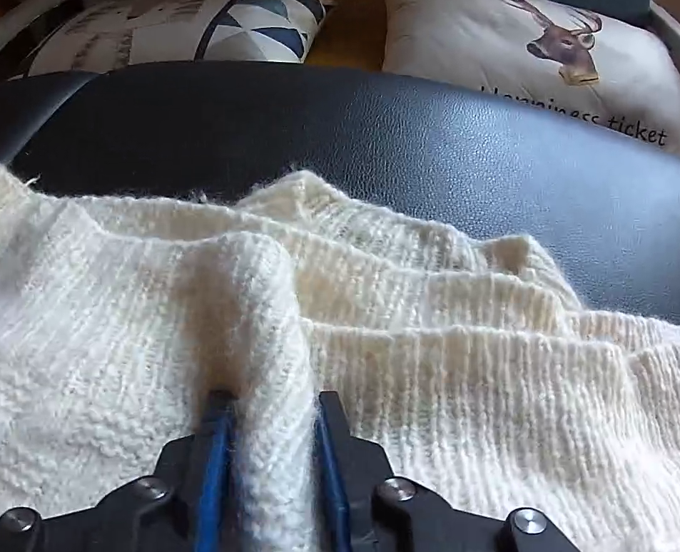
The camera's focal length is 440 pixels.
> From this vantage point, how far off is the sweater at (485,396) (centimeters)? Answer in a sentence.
Looking through the camera, the sweater at (485,396) is about 11.8 centimeters away.
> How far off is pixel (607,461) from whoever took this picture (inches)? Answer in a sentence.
Along the camera's viewing axis, pixel (607,461) is 4.1 inches out.
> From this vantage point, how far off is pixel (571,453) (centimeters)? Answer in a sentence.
Along the camera's viewing axis, pixel (571,453) is 10.7 centimeters out.
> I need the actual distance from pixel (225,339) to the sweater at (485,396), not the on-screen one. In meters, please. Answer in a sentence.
Between pixel (225,339) and the sweater at (485,396), the distance is 0.076 meters.
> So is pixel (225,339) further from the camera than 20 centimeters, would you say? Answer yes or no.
no
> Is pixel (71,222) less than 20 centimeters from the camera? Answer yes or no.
yes
